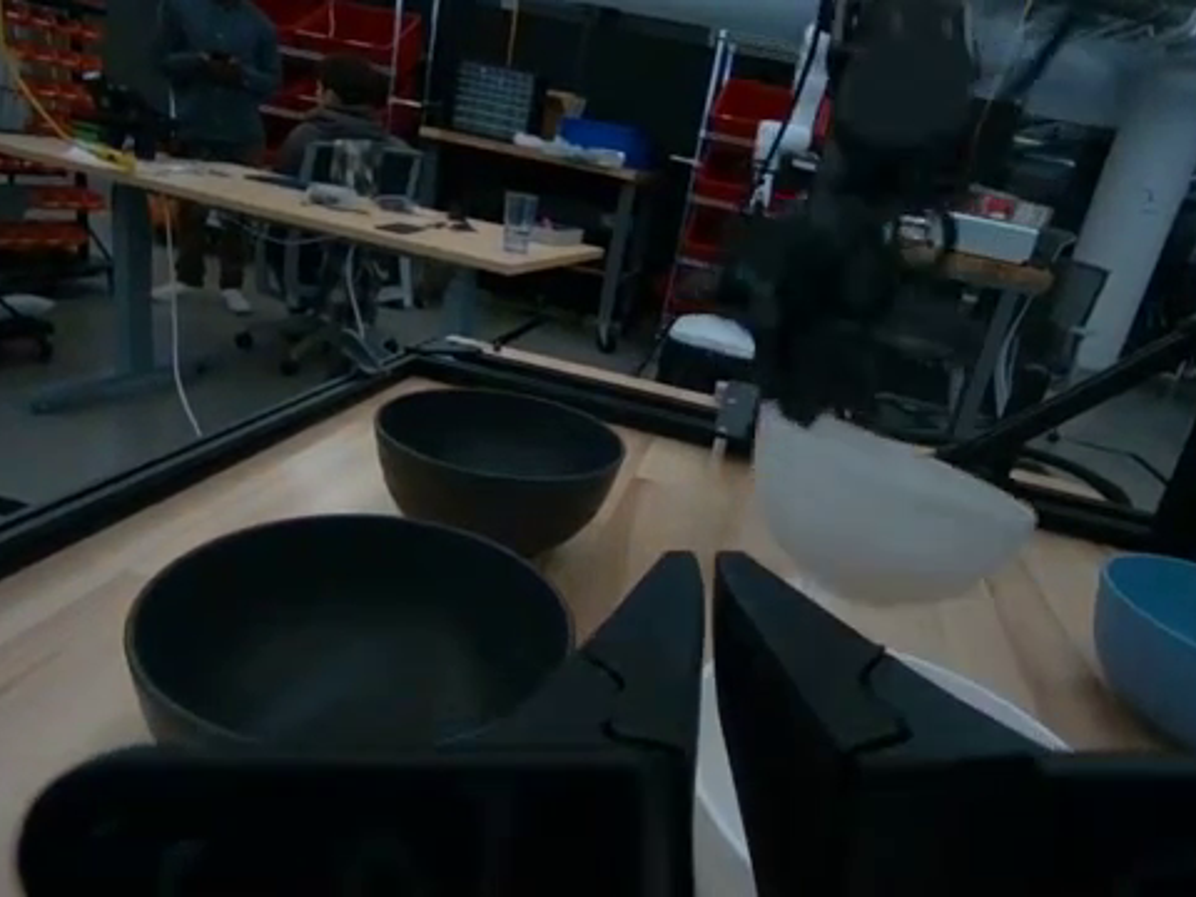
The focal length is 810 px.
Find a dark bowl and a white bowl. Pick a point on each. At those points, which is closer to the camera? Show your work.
Dark bowl: at (345, 634), depth: about 33.9 cm
White bowl: at (721, 855), depth: about 22.7 cm
Depths: 22.7 < 33.9
Closer: white bowl
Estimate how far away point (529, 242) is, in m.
2.43
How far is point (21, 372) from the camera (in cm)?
289.1
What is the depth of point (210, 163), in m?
2.96
